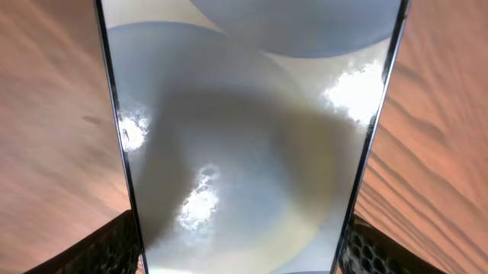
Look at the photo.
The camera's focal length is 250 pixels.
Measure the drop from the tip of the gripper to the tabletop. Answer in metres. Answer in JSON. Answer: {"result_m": 0.056}
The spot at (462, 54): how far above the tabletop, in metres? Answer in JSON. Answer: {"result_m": 0.000}
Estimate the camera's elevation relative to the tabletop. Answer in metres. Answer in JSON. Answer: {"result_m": 0.126}
